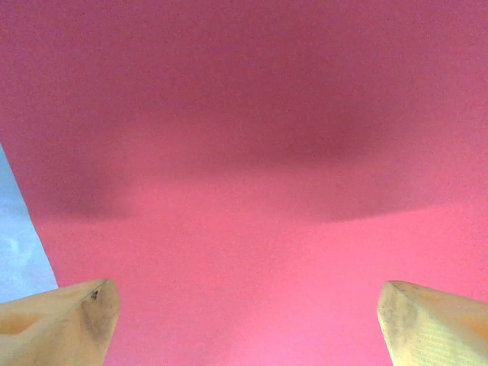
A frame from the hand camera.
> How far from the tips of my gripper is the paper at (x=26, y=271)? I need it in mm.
The paper at (x=26, y=271) is 98 millimetres away.
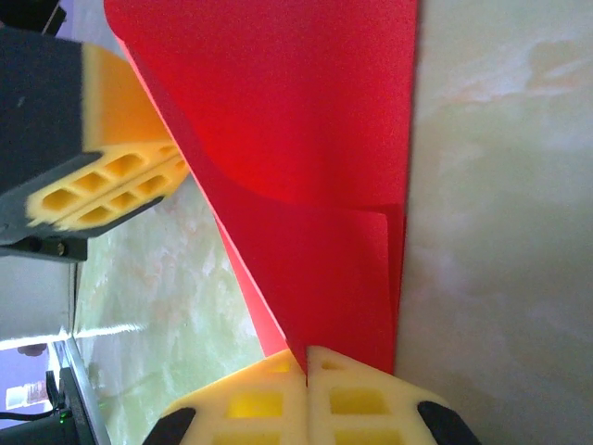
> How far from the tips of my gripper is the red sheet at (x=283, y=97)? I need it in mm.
The red sheet at (x=283, y=97) is 69 millimetres away.
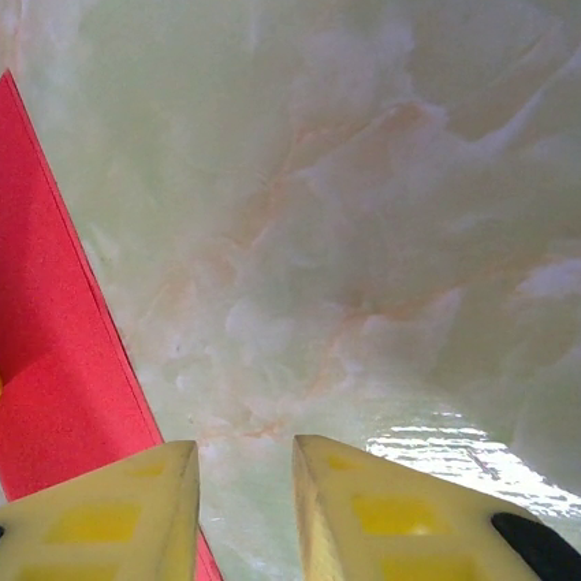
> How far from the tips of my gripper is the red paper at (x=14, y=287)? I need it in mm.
The red paper at (x=14, y=287) is 129 millimetres away.
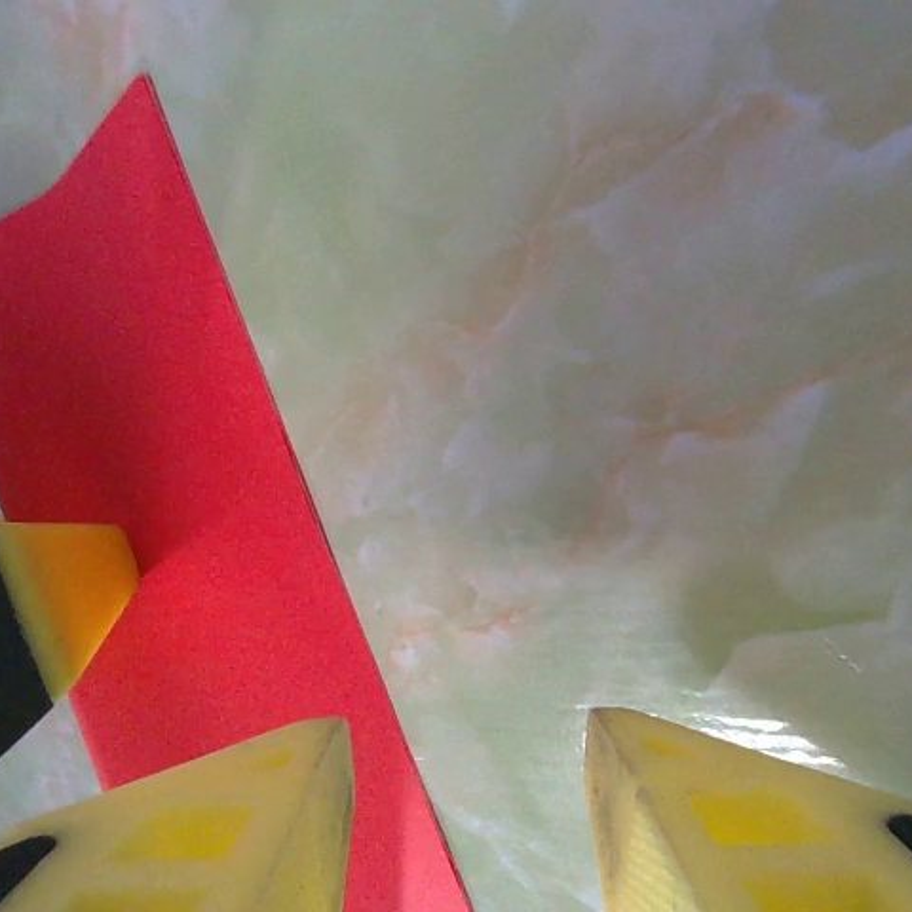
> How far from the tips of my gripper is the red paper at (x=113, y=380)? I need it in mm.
The red paper at (x=113, y=380) is 125 millimetres away.
